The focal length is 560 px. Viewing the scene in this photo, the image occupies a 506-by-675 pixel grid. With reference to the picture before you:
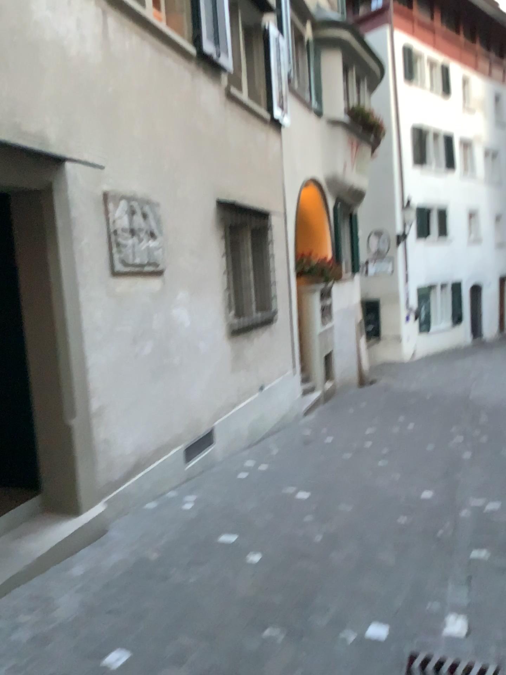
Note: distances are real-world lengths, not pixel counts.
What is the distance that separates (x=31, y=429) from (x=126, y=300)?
1.18 metres

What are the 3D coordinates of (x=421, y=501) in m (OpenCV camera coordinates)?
(1.42, 1.43, 4.67)

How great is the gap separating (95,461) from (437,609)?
2.39m

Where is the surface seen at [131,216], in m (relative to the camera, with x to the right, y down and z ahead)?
(-0.96, -0.91, 4.45)

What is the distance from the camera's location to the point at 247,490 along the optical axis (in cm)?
494

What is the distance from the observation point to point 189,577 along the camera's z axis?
3199mm

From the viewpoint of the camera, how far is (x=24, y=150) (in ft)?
10.8

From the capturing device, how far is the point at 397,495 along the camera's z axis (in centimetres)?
481

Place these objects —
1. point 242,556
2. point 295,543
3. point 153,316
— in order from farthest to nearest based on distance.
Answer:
1. point 153,316
2. point 295,543
3. point 242,556

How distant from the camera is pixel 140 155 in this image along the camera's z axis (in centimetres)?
455

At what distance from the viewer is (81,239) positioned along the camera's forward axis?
3822mm

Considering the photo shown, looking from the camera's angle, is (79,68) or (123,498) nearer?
(79,68)

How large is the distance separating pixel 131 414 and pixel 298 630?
2263 mm

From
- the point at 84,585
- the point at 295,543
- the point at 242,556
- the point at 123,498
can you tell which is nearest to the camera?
the point at 84,585

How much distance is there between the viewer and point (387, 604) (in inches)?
116

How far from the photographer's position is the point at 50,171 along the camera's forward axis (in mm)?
3469

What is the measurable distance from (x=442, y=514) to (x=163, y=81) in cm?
433

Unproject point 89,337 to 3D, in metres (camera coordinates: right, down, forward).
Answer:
(-1.13, 0.05, 3.90)

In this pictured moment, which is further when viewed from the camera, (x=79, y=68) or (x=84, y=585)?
(x=79, y=68)

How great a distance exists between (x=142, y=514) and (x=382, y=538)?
5.89 feet

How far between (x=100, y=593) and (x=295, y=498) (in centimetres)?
212

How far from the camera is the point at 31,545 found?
11.0 ft
